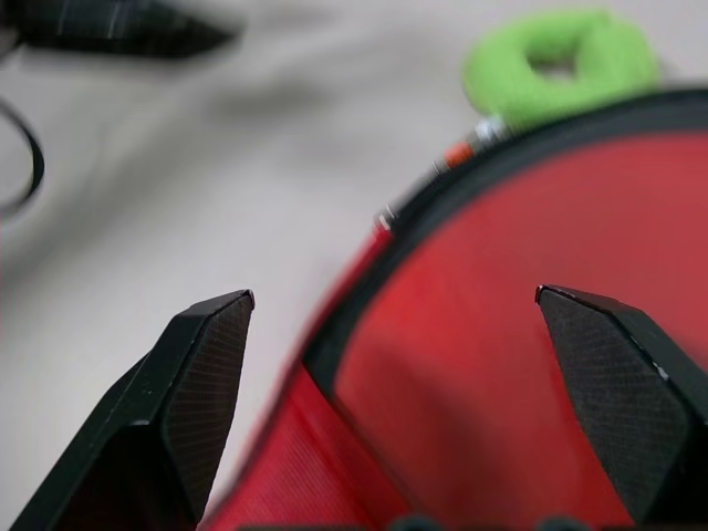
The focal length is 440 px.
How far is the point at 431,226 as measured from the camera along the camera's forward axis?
0.15m

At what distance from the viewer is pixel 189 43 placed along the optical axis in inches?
7.46

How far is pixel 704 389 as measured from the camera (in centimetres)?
6.1

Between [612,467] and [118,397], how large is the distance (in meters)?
0.08

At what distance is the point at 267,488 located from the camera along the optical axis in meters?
0.12

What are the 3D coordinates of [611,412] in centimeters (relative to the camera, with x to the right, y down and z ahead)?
(4.6, 2.6, 7.6)

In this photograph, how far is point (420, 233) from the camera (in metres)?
0.15

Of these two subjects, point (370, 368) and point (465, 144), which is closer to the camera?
point (370, 368)

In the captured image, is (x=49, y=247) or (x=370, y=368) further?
(x=49, y=247)

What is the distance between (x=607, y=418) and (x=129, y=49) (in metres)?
0.21

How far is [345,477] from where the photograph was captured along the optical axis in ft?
0.36

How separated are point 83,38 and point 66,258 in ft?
0.38

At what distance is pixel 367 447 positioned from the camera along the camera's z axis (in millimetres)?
118

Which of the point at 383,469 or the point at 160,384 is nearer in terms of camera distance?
the point at 160,384

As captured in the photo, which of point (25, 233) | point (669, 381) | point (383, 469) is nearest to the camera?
point (669, 381)

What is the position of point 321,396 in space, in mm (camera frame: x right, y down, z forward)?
(-8, 38, 125)

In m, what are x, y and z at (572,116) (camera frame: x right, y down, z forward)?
(0.082, -0.055, 0.158)

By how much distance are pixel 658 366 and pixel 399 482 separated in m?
0.07

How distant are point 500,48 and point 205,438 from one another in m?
0.19

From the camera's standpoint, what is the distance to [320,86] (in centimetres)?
24.1

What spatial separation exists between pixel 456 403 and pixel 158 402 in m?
0.08

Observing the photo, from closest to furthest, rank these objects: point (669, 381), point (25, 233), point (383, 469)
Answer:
1. point (669, 381)
2. point (383, 469)
3. point (25, 233)

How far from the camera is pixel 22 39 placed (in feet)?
0.56
